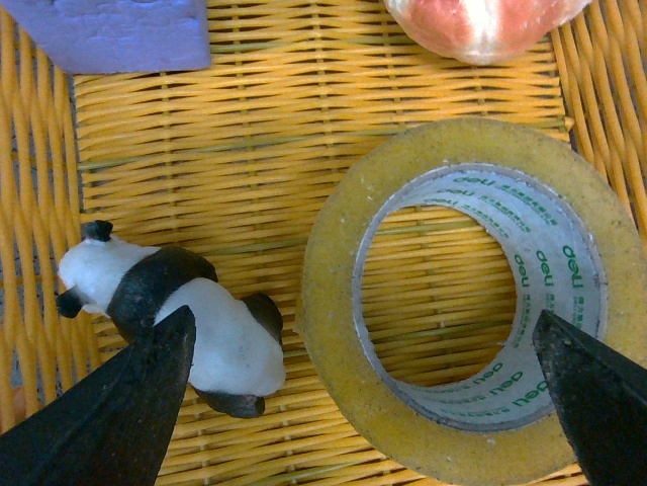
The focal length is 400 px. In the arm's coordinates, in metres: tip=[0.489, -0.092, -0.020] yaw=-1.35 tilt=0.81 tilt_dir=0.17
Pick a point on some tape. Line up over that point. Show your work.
Tape: pixel (334, 305)
Where the gripper would land: (355, 327)
Offset right in the image ~ -0.007 m
Offset up in the image ~ 0.006 m
Image right, in the arm's axes = (cos(yaw), sin(yaw)) = (cos(-1.35), sin(-1.35)) = (0.219, -0.976)
Image up, in the arm's axes = (-sin(yaw), cos(yaw)) = (0.976, 0.219)
Move = offset right * image right + offset up * image up = -0.007 * (0.219, -0.976) + 0.006 * (0.976, 0.219) = (0.004, 0.008) m
Target = tip + move = (0.489, -0.092) + (0.004, 0.008) = (0.493, -0.084) m
Distance to move = sqrt(0.004**2 + 0.008**2) = 0.009 m
Lined up already (within 0.02 m)? 0.009 < 0.02, so yes
